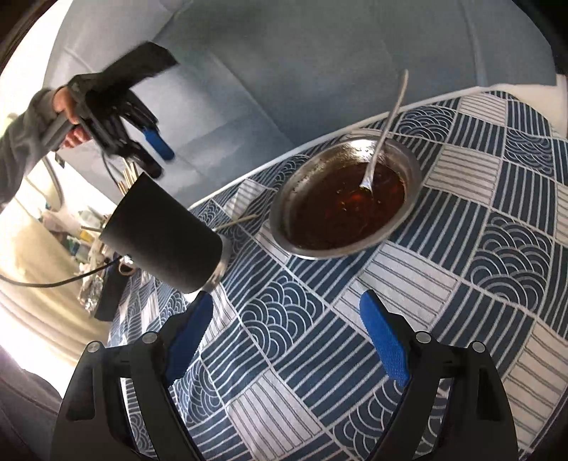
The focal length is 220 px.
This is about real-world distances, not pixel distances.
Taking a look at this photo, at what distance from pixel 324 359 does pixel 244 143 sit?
1.104ft

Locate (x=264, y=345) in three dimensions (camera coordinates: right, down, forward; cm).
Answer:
(-1.7, 10.1, 18.3)

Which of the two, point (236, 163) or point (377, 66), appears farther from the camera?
point (236, 163)

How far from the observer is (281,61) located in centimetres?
22.2

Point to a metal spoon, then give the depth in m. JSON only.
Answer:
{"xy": [383, 138], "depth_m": 0.180}

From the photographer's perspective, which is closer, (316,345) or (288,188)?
(316,345)

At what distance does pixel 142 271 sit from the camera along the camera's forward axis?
0.502 m

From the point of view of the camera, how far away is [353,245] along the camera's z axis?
0.142 meters

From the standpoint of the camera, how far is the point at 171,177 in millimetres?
427

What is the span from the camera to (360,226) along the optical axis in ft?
0.588

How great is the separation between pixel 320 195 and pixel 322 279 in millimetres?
91

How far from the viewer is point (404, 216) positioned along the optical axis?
5.06 inches

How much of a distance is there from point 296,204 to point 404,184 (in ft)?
0.372

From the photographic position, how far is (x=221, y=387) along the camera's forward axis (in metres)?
0.178

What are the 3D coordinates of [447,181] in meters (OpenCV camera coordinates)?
(0.158, -0.052, 0.161)

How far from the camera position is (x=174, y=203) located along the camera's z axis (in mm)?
246

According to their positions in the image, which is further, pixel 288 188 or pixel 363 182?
pixel 288 188

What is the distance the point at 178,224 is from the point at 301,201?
14.7 cm
